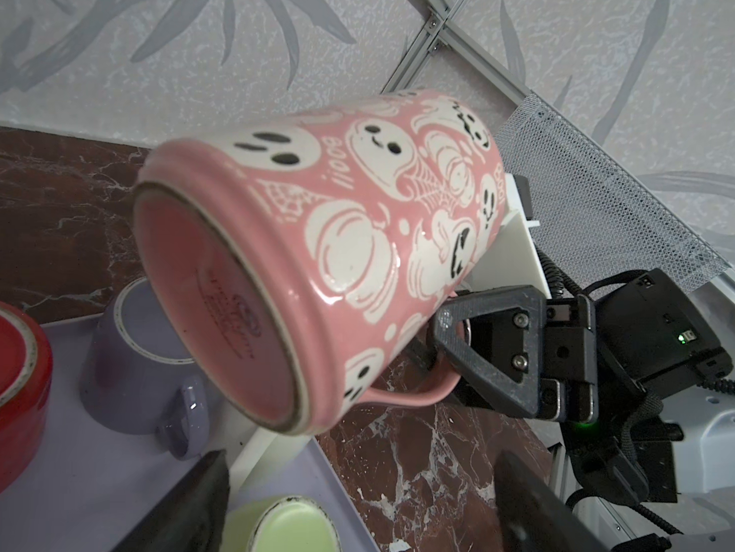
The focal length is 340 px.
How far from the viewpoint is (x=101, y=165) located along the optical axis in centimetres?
40.0

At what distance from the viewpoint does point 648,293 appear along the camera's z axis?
209 mm

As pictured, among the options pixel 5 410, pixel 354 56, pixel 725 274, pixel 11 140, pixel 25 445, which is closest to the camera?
pixel 5 410

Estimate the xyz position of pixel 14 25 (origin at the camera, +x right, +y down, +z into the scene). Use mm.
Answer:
(-352, -233, 337)

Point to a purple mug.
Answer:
(135,355)

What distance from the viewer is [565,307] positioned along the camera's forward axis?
0.635ft

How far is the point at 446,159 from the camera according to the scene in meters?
0.115

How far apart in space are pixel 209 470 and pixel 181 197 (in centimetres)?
6.3

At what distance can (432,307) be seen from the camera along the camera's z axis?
0.366 feet

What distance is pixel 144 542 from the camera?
6.3 centimetres

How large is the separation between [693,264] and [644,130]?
0.689 ft

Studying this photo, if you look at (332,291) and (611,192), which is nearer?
(332,291)

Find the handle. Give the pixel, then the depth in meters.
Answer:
(432, 396), 0.156 meters

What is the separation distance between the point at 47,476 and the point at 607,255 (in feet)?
2.309

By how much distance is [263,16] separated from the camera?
48.5cm

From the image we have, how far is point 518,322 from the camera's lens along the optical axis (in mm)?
181

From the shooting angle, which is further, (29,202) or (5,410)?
(29,202)

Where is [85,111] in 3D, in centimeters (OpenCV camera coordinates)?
(-35.5, -19.3, 42.4)

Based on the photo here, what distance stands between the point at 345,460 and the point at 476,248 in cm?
30.1
